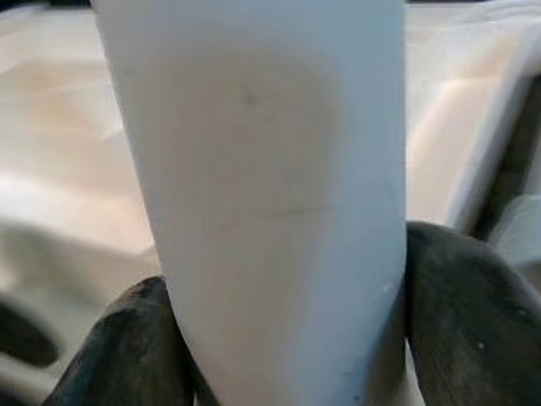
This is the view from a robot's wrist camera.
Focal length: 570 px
How far does the spot at 253,159 lie from the point of view of this shot? (in cm)
6.2 cm
Distance of the spot at 161,125 from the lens? (in cm)
6.3 cm
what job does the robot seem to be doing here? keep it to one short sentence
it seems to be gripping a smooth white object and perhaps moving it.
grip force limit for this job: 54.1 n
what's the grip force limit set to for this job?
54.1 n
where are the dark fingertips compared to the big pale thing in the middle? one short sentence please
the dark fingertips are on either side of its lower end.
The spot at 164,338: less than 3.1 cm from camera? Reply YES or NO.
NO
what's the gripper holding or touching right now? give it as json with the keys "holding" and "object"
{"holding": true, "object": "smooth white object with a rounded lower end"}
